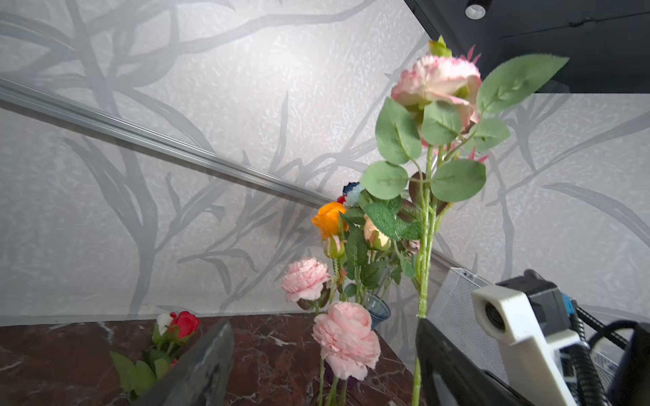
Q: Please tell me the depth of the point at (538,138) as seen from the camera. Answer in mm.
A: Roughly 692 mm.
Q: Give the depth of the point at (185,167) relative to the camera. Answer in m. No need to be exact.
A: That's 0.51 m.
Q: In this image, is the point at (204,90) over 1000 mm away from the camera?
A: Nope
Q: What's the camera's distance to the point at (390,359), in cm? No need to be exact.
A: Maybe 78 cm.
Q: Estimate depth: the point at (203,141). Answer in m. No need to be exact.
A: 0.50 m.
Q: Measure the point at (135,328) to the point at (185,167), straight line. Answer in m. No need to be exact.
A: Best guess: 0.35 m.
